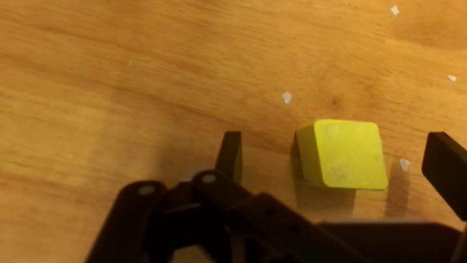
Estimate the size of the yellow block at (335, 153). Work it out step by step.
Physical span ≈ 4.2 cm
Edges: (299, 152), (383, 155)
Span in pixels = √((383 − 299)² + (155 − 152)²) = 84 px
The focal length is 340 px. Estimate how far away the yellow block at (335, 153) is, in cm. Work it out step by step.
Depth = focal length × physical span / span in pixels = 340 × 4.2 / 84 = 17.0 cm
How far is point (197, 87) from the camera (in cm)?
18.4
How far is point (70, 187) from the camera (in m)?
0.16
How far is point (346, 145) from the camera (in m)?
0.17
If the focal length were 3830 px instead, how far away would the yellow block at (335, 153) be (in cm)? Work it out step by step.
Depth = focal length × physical span / span in pixels = 3830 × 4.2 / 84 = 191.5 cm
